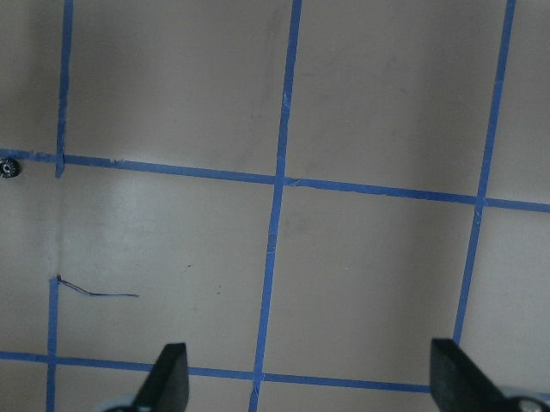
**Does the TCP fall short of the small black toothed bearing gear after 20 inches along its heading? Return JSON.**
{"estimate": false}

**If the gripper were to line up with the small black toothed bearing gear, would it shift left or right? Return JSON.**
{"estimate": "left"}

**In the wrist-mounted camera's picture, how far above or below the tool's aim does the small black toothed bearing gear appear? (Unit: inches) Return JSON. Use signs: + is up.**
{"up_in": 2.7}

